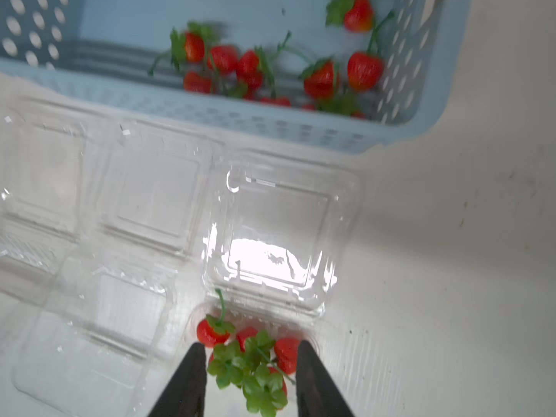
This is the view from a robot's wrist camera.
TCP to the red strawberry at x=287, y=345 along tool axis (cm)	7.7
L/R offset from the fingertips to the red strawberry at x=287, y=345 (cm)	right by 3.5
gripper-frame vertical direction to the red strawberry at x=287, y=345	down
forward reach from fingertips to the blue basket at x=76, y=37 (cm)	22.3
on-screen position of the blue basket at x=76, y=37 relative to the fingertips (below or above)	above
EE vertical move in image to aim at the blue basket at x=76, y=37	up
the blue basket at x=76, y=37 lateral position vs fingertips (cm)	left by 15.9
